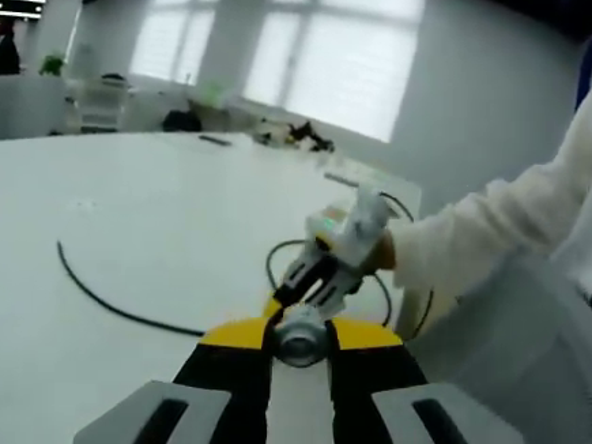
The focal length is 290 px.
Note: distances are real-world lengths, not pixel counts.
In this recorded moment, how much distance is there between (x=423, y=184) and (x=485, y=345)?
7.575 feet

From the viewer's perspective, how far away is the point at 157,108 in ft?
5.924

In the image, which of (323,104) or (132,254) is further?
(323,104)

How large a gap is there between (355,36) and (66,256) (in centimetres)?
264.1

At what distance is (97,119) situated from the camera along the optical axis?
221.8cm

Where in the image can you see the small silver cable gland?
(302, 342)

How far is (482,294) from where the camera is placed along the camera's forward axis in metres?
0.285

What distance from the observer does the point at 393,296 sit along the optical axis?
529 millimetres

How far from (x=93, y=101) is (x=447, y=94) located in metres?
3.299

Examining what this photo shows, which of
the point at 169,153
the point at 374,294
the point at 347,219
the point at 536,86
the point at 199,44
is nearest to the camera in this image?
the point at 347,219

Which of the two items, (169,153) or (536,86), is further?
(536,86)

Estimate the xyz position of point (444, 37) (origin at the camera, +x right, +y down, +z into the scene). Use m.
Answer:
(1.280, -1.533, 1.846)

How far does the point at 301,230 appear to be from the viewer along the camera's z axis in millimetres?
703

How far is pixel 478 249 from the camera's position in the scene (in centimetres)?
28.6

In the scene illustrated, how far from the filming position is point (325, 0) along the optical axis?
2.127 metres

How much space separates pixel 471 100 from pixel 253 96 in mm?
2067

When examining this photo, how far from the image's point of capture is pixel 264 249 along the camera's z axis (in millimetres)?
567

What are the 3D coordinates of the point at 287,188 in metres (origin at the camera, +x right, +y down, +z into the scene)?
(-0.028, -0.114, 0.986)
